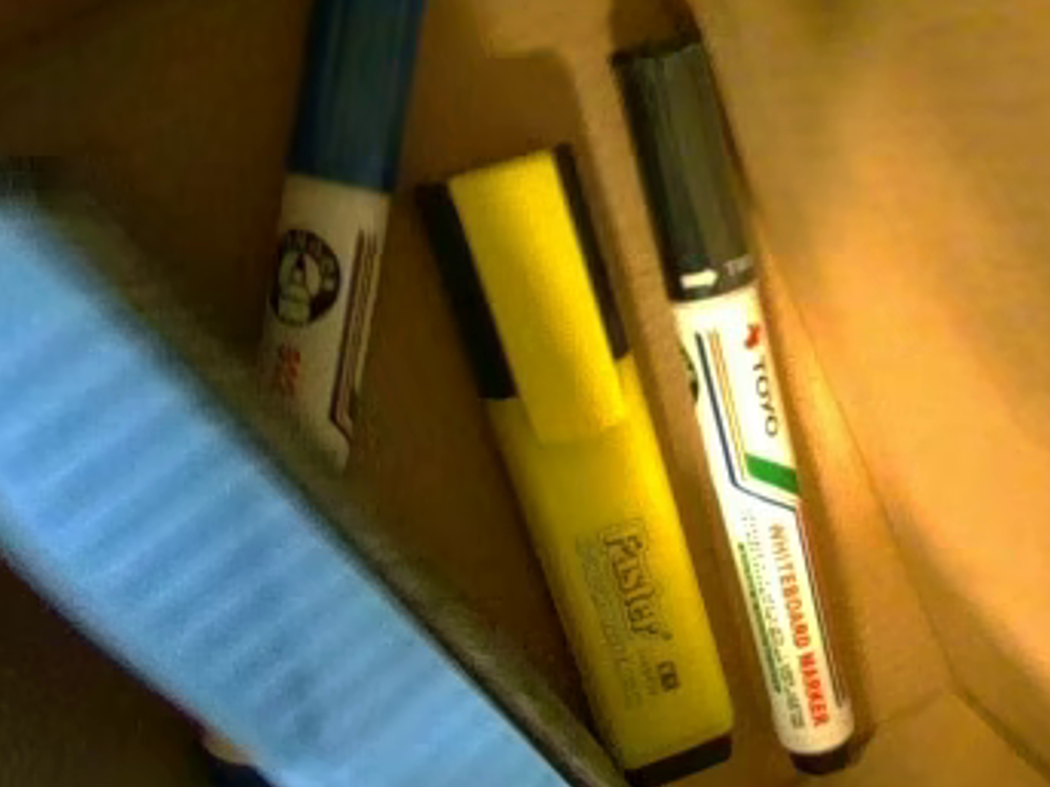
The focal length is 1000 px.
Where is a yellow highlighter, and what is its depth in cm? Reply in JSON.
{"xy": [506, 218], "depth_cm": 14.7}
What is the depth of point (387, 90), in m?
0.139
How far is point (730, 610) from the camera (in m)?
0.194
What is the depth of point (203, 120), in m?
0.141
